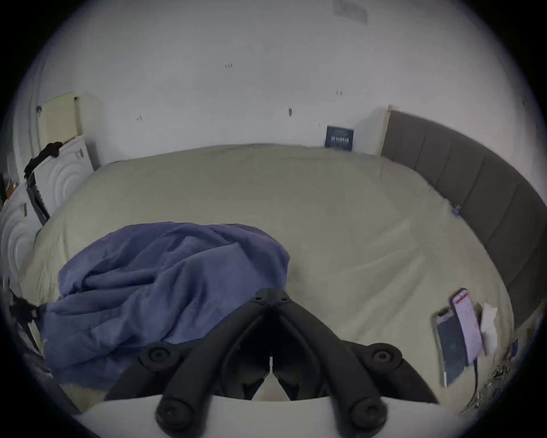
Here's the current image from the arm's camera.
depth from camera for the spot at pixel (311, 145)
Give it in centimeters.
86.8cm
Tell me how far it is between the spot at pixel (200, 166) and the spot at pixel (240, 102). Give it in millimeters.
491mm
